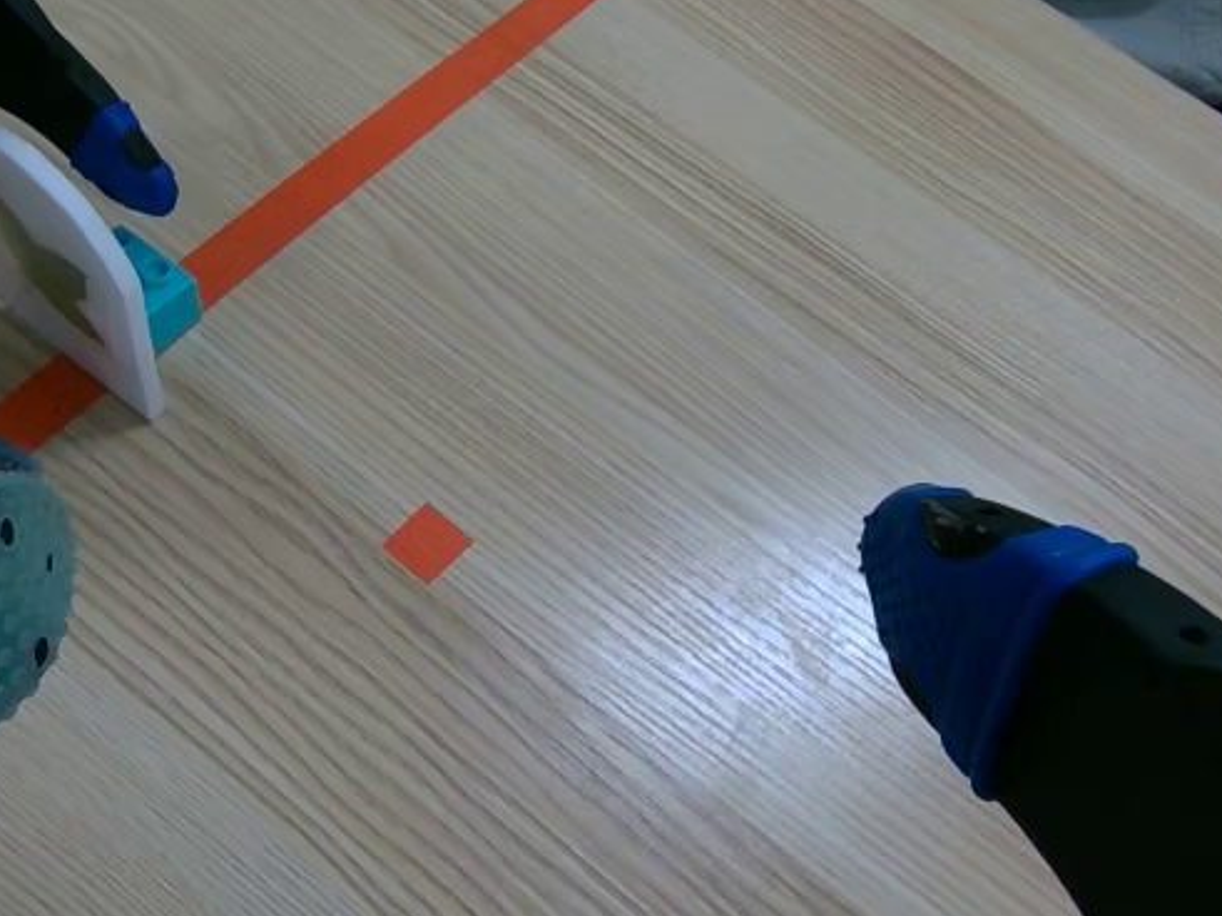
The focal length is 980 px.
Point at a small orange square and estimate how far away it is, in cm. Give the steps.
Position in the image: (429, 541)
Endpoints: (405, 566), (451, 520)
Apparent size = √((451 − 405)² + (566 − 520)²) = 65 px
Physical size ≈ 2.0 cm
Depth = focal length × physical size ÷ apparent size = 980 × 2.0 ÷ 65 = 30.2 cm
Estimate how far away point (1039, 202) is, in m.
0.41
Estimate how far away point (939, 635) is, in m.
0.10
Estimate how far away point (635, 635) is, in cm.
30.4
